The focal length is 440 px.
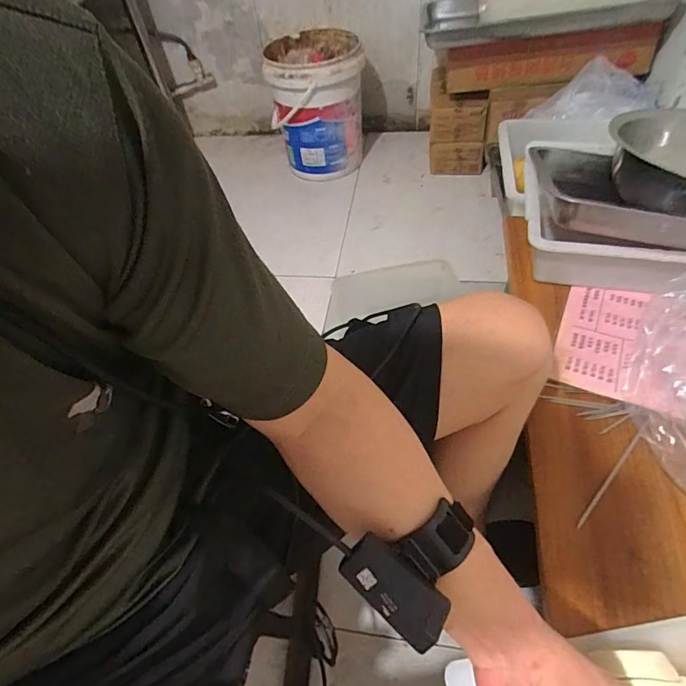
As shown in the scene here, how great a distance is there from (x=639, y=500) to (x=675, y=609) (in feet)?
0.34

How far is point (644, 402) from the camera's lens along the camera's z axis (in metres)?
0.53

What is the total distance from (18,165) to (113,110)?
4.2 cm

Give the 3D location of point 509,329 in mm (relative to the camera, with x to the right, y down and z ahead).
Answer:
(155, -12, 407)

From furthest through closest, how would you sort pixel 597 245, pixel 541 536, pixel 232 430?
pixel 597 245, pixel 541 536, pixel 232 430

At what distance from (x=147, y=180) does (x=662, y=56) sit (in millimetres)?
1482

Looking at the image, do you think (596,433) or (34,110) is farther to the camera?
(596,433)

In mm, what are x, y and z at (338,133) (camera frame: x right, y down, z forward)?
(-12, -621, 1308)

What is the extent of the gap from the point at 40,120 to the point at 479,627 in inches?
14.42

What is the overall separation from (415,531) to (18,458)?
0.23 metres

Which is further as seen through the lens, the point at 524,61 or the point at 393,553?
the point at 524,61

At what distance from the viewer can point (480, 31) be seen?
1.12m

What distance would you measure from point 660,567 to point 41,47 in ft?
1.99

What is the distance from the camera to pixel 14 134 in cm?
15.6

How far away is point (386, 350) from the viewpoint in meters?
0.43

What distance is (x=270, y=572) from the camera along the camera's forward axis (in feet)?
1.27

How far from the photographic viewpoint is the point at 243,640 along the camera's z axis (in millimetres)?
390

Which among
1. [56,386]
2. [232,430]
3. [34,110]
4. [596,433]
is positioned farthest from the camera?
[596,433]

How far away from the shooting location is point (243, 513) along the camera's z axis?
37.4cm

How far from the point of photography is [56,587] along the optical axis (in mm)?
261

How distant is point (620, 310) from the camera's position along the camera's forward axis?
0.63 m

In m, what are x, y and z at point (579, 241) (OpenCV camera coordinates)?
(0.316, -0.136, 0.586)

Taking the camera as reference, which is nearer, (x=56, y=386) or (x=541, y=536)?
(x=56, y=386)
